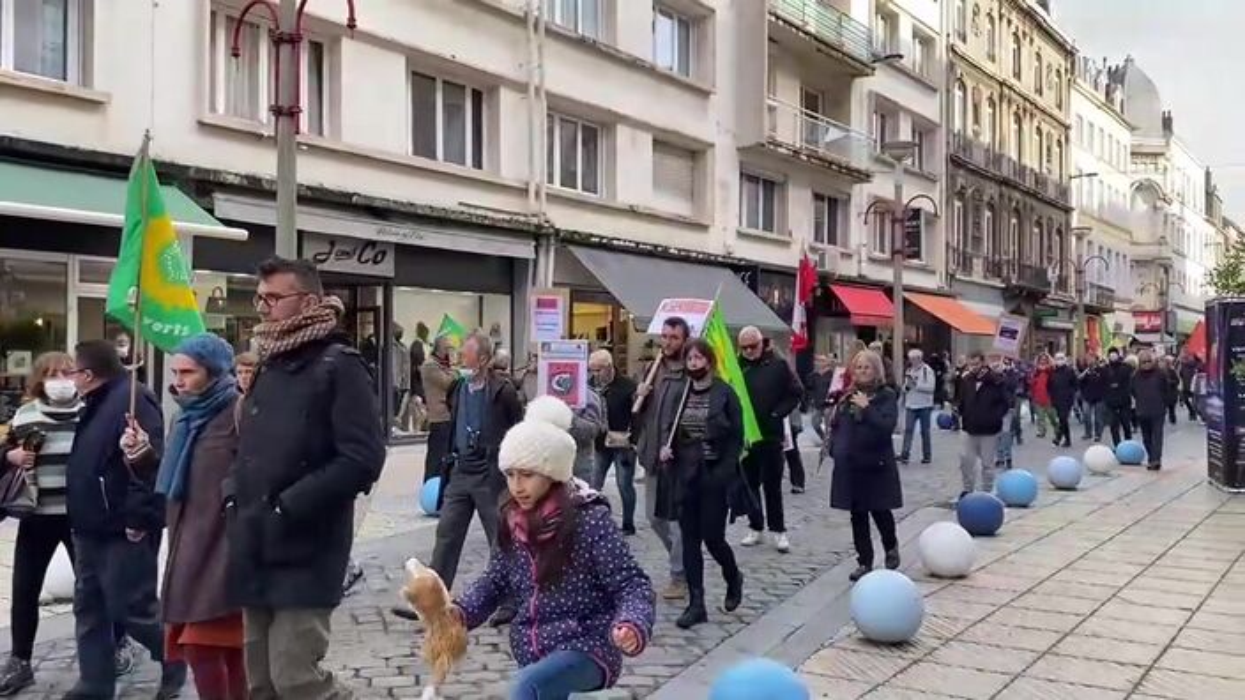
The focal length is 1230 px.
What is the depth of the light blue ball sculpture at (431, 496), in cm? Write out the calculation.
Edges: (433, 476), (430, 516)
Real size ≈ 37.1 cm
Size in the image = √((433 − 430)² + (516 − 476)²) = 40 px
Distance = focal length × real size ÷ size in the image = 1230 × 37.1 ÷ 40 = 1140.8 cm
